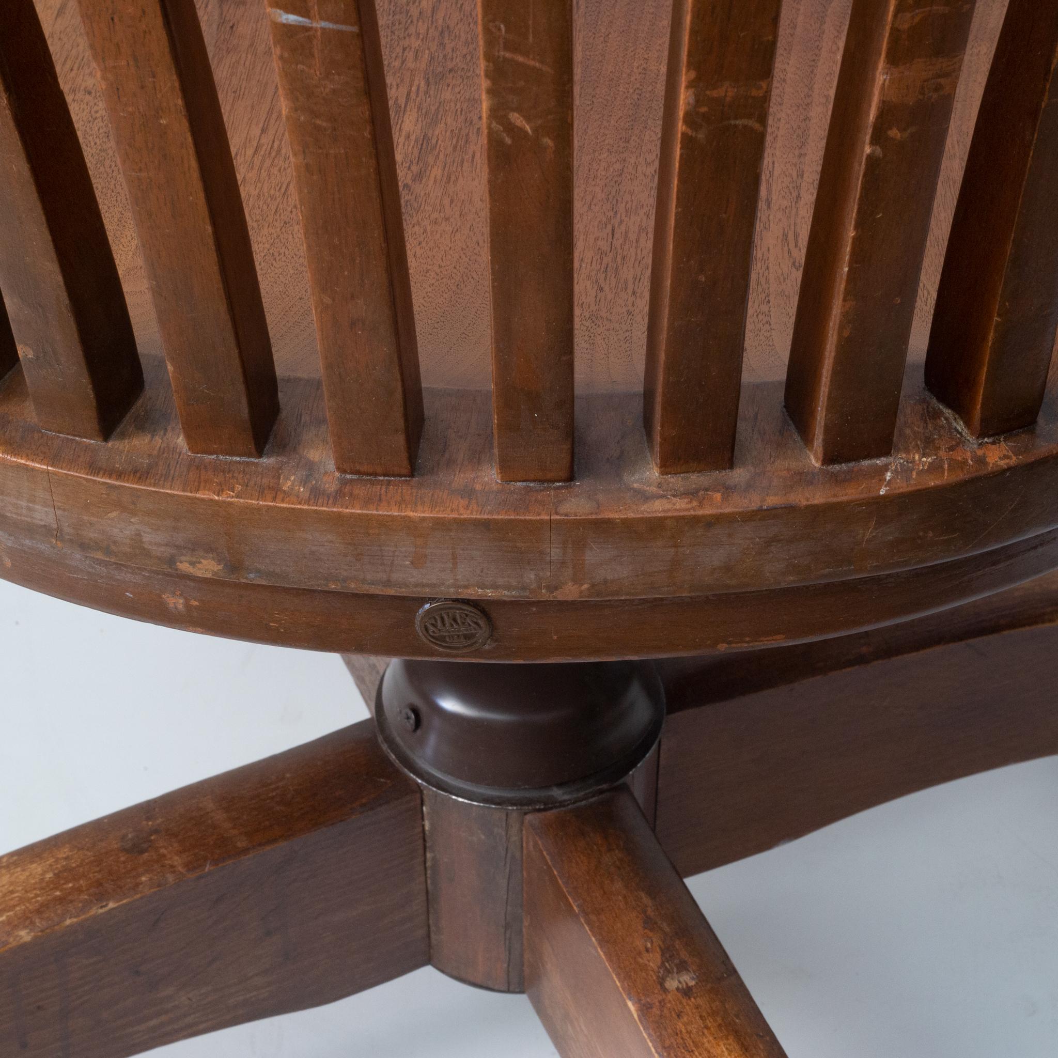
Q1. Q: distance between the point at column 1047, row 502 and the brass maker's medallion at column 454, row 625, in cm?
A1. 16.3 cm

Q2. Which has the larger distance to the camera, the point at column 804, row 83 or the point at column 500, row 222?
A2. The point at column 804, row 83

Q3. depth from camera for the point at column 259, row 415
(in cm)
A3. 51.8 cm

Q4. From the camera, how far is the brass maker's medallion, in cm?
A4. 54.4 cm

Q5. How far into the scene is the point at column 1047, row 502, counting from the camera, in cm?
A5. 53.8 cm

Q6. How far apart, point to point, are the point at column 500, row 222 and the point at column 804, row 83, in cm?
A6. 23.9 cm

